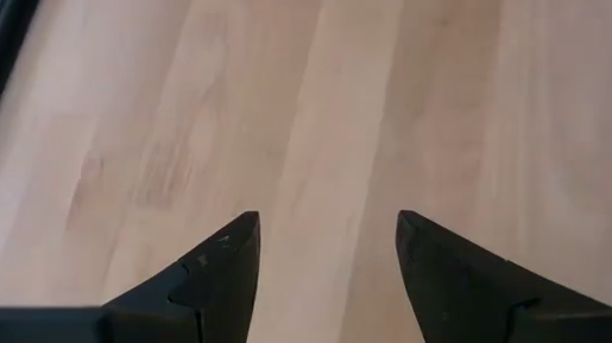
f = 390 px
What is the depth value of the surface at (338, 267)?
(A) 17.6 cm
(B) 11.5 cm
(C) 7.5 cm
A
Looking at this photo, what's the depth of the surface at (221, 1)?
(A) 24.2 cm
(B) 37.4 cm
A
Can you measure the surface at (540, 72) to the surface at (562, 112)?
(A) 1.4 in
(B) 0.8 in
B
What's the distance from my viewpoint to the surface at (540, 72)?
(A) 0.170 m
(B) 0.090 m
A
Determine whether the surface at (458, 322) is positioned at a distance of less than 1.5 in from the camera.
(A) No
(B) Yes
A
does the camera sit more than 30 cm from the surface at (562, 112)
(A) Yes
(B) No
B
